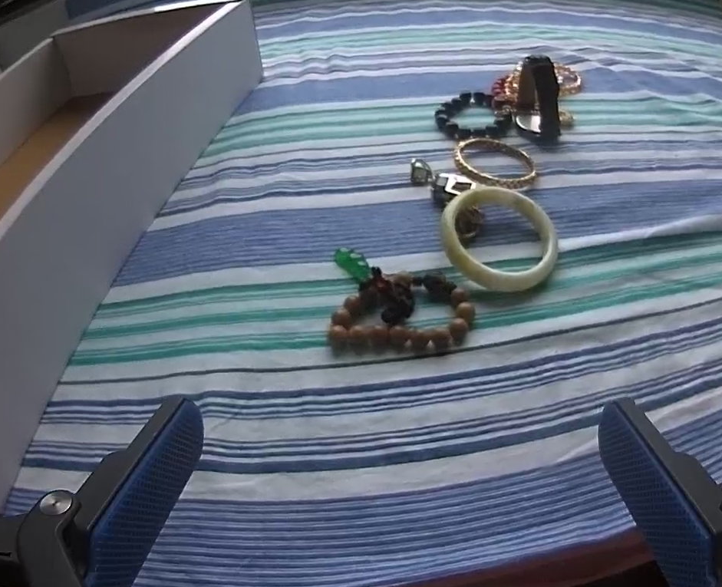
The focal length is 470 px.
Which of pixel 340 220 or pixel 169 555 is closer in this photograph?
pixel 169 555

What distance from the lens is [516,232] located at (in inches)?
12.00

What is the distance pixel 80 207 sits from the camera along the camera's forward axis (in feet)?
0.858

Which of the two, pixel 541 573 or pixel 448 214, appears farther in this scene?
pixel 448 214

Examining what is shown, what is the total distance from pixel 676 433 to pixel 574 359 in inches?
2.90

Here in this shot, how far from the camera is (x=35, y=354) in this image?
0.238m

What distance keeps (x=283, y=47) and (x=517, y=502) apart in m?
0.543

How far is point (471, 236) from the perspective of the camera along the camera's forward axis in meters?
0.301

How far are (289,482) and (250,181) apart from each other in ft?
0.763

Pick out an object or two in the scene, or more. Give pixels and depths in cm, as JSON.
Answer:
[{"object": "blue-green striped cloth", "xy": [671, 235], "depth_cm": 28.8}, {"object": "long white cardboard box", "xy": [96, 188], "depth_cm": 27.3}]

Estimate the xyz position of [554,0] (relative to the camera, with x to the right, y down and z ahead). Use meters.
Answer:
(0.299, -0.462, 0.600)

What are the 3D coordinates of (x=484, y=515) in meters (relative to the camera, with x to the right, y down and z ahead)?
(0.055, 0.104, 0.198)

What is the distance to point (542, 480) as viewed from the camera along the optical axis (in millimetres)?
204

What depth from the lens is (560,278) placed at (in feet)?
0.909

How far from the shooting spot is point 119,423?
24.0 cm

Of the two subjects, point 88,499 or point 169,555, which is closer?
point 88,499

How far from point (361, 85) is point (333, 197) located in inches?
6.77

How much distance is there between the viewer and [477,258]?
0.293m
